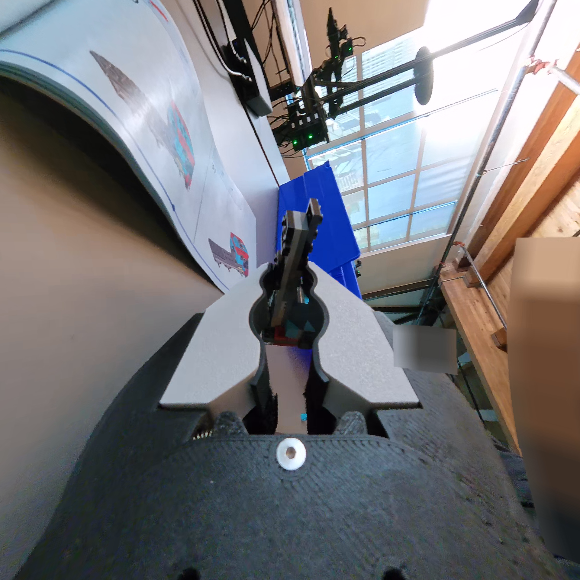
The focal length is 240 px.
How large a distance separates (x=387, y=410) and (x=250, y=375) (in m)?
0.038

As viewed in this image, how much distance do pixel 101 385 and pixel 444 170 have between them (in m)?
4.158

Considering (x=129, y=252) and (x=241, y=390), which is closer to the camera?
(x=241, y=390)

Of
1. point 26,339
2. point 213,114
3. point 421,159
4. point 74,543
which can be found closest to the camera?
point 74,543

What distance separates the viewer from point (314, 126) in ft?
4.170

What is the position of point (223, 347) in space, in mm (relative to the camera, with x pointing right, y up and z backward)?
(-22, -19, -80)

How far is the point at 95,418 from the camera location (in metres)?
0.077

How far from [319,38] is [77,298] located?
267.8cm

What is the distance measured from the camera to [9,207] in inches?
2.70

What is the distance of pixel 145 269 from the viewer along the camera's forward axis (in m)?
0.110

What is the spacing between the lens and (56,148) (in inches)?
3.34

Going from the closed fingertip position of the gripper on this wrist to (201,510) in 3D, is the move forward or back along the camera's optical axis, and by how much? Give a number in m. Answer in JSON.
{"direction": "back", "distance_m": 0.109}

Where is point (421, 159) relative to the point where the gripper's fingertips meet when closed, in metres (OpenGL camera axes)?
(1.673, 1.645, -2.942)

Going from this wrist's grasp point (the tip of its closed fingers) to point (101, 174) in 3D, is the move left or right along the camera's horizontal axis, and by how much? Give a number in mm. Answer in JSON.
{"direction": "left", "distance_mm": 78}

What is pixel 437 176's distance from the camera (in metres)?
3.339

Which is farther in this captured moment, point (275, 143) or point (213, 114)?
point (275, 143)

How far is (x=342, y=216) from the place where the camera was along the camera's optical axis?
0.313 m

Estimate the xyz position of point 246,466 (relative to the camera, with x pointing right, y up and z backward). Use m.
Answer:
(-0.009, -0.035, -0.049)

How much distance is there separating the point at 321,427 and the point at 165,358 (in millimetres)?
204

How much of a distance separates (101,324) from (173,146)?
9.3 centimetres

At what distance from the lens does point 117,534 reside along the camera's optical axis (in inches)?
1.59

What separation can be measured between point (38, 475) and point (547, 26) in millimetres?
3672

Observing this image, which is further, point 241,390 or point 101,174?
point 101,174

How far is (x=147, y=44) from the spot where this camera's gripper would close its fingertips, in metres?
0.127

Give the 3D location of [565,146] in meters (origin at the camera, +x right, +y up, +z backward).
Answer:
(2.636, 1.371, -2.327)

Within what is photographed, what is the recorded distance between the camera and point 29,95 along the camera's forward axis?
0.080 m

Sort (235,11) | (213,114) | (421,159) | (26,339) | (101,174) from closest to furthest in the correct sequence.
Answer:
(26,339)
(101,174)
(213,114)
(235,11)
(421,159)
